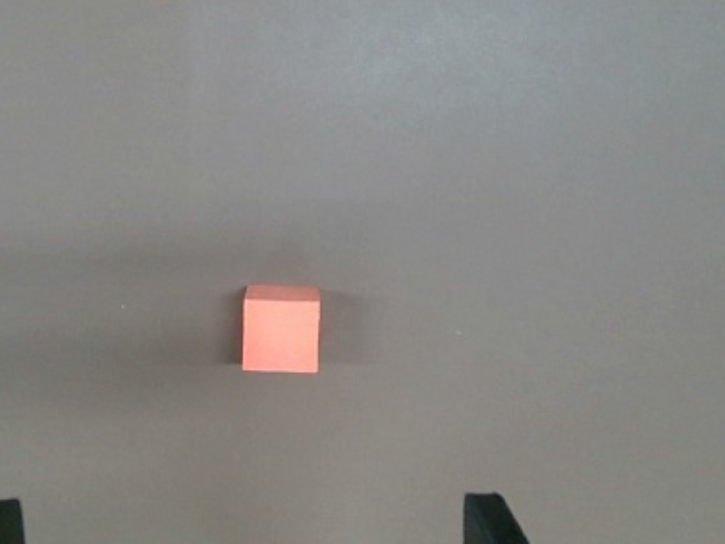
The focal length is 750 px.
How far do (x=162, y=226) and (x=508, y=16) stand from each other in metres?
0.34

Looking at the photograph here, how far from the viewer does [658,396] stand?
70.8cm

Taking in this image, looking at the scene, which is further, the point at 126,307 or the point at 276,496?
the point at 276,496

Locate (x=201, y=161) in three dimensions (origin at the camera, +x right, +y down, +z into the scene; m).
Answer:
(-0.139, -0.095, 0.629)

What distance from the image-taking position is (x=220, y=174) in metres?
0.63

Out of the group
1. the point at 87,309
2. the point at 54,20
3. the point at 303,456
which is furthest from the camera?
the point at 303,456

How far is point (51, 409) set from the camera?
2.164 feet

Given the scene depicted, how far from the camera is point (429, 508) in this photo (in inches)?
27.99

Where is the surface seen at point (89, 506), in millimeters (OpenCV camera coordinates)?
(-254, 218, 682)

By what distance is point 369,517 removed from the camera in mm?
708

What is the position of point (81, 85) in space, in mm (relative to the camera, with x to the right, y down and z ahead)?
(-238, -158, 607)

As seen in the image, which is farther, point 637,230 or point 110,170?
point 637,230

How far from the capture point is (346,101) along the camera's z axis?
2.071 ft

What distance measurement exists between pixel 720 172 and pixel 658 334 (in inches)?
5.97

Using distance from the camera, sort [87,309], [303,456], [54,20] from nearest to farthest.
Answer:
[54,20] → [87,309] → [303,456]

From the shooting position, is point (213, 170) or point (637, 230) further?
point (637, 230)

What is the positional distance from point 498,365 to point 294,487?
218 millimetres

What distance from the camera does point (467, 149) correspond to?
64.9 cm

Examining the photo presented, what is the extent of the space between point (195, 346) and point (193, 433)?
0.08 metres

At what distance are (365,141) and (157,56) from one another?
0.19m

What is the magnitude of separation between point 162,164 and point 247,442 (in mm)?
263

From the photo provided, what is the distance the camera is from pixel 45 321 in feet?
2.11

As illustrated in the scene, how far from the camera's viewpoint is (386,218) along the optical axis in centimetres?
65.4
